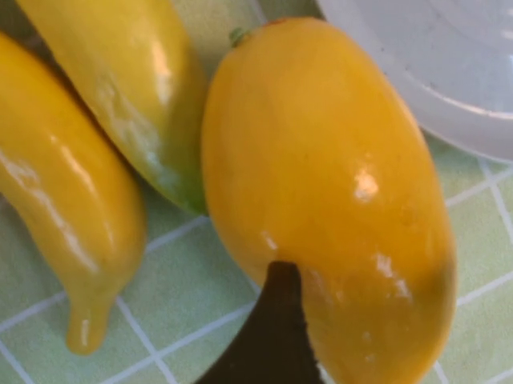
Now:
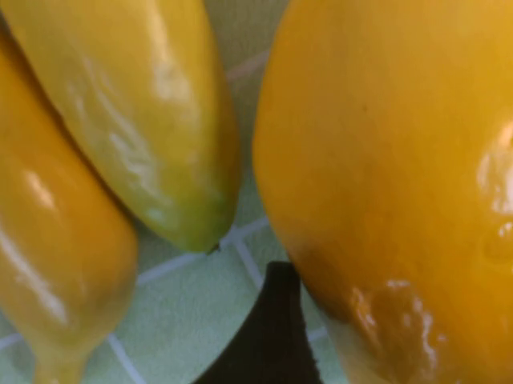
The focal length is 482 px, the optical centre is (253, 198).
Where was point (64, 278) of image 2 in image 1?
[90, 238]
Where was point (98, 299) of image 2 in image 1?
[114, 256]
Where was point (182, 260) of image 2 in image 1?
[173, 235]
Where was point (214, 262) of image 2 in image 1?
[198, 235]
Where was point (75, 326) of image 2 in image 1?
[98, 276]
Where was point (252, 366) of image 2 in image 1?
on the gripper
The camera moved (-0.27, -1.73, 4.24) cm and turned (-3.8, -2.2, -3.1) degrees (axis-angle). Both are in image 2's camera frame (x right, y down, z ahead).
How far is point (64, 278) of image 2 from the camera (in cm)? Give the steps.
Same point in image 1: (90, 238)
Lens distortion: small
With the camera's turn undone = (90, 238) rotated by (3.8, 2.2, 3.1) degrees = (110, 197)
Disparity in y = 197 - 278 = -81 px
Pixels from centre = 197 - 198 = -1 px
Depth = (focal length · move down - pixels from centre · move ahead) / disparity = (482 · (-1.73) - (-1) · 4.24) / (-81) = (-833.86 - (-4.24)) / (-81) = -829.62 / (-81) = 10.2 cm
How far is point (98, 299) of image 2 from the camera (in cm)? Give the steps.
Same point in image 1: (114, 256)
Lens distortion: small
With the camera's turn undone = (114, 256) rotated by (3.8, 2.2, 3.1) degrees = (132, 216)
Disparity in y = 216 - 299 = -83 px
Pixels from centre = 216 - 198 = 18 px
Depth = (focal length · move down - pixels from centre · move ahead) / disparity = (482 · (-1.73) - 18 · 4.24) / (-83) = (-833.86 - 76.32) / (-83) = -910.18 / (-83) = 11.0 cm
